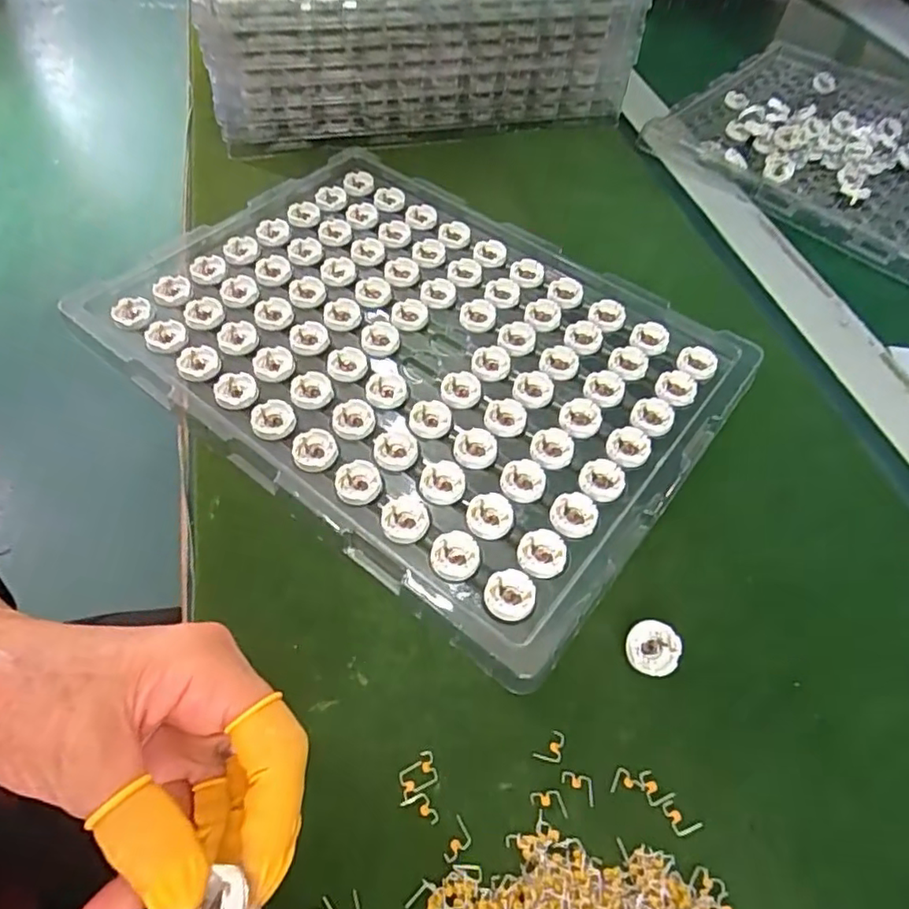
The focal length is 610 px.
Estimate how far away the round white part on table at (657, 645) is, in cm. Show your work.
Endpoints: (652, 619), (652, 677)
Actual size: about 2.6 cm
Size in the image = 677 - 619 = 58 px
Distance = focal length * actual size / size in the image = 610 * 2.6 / 58 = 27.3 cm
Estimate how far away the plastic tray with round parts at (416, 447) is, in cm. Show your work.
Endpoints: (75, 292), (545, 678)
Actual size: about 36.8 cm
Size in the image = sqrt((545 - 75)^2 + (678 - 292)^2) = 608 px
Distance = focal length * actual size / size in the image = 610 * 36.8 / 608 = 36.9 cm
